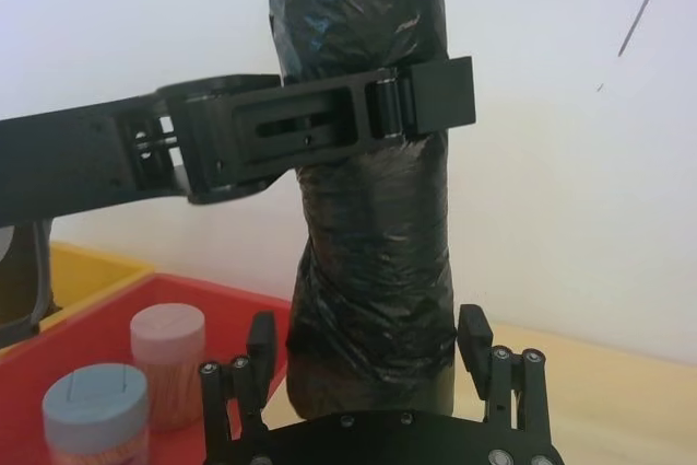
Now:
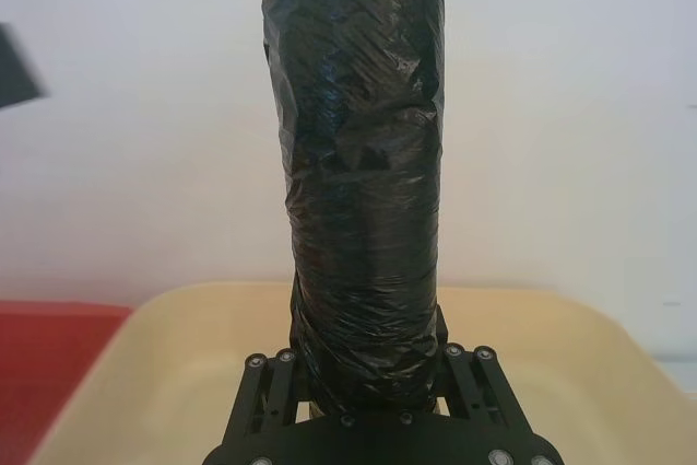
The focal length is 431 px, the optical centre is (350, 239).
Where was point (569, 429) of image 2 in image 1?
out of view
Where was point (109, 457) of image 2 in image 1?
hidden
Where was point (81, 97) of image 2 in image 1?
hidden
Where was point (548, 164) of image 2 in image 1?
out of view
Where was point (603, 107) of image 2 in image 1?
out of view
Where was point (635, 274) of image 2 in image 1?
out of view
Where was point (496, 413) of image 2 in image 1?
on the gripper
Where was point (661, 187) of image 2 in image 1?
out of view
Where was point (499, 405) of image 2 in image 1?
on the gripper
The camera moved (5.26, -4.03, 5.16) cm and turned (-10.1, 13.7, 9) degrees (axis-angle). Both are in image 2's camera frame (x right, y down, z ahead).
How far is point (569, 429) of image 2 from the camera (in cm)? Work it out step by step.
Same point in image 1: out of view, so can't triangulate
Depth by eye ≈ 31.6 cm
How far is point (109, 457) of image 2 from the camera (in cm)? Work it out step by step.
Same point in image 1: hidden, so can't triangulate
Depth by eye ≈ 25.7 cm
